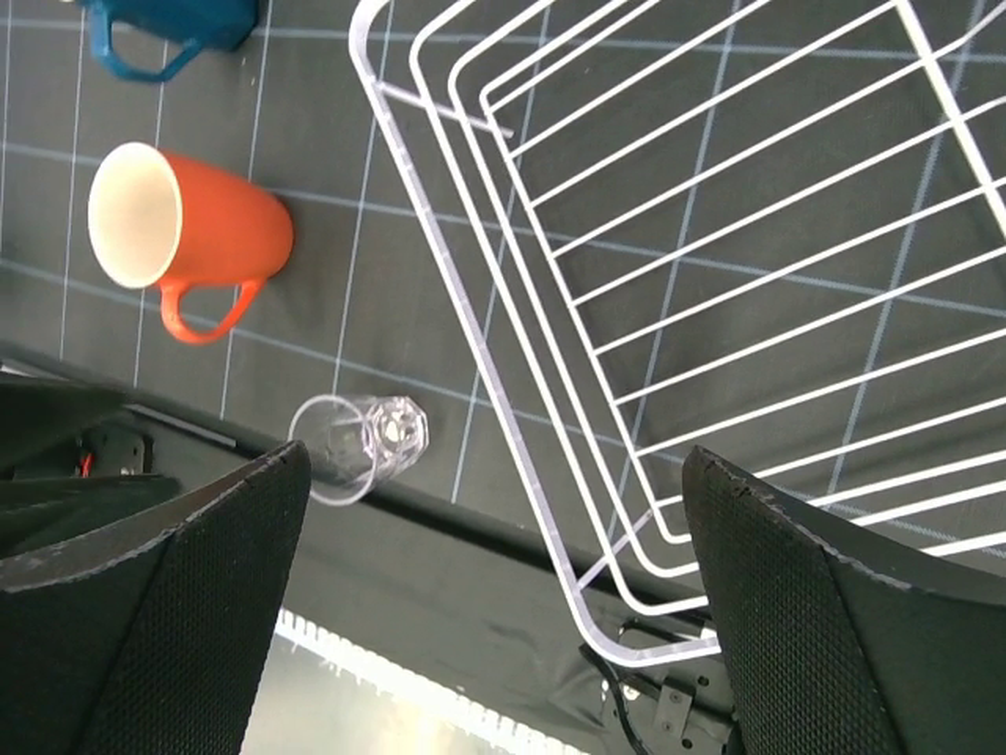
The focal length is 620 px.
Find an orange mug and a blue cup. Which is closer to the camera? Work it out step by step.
Orange mug: at (183, 243), depth ≈ 34.6 cm
Blue cup: at (197, 24), depth ≈ 39.9 cm
Comparison: 34.6 < 39.9
Answer: orange mug
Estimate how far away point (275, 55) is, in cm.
43.2
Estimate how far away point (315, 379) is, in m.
0.44
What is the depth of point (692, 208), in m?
0.33
